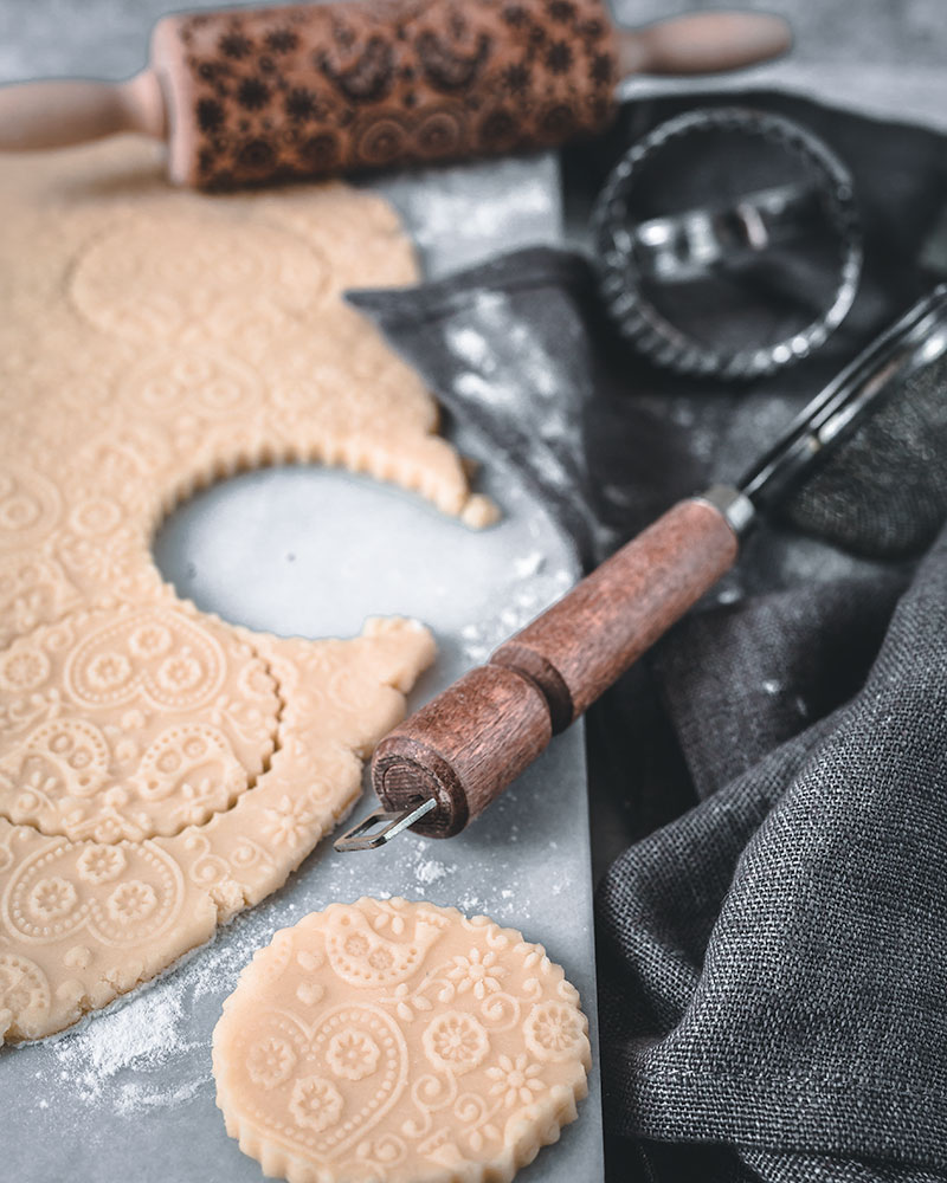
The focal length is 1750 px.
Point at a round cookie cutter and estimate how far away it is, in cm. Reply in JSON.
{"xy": [727, 244], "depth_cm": 47.9}
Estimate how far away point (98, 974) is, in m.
0.305
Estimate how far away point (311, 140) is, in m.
0.469
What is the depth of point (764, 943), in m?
0.309
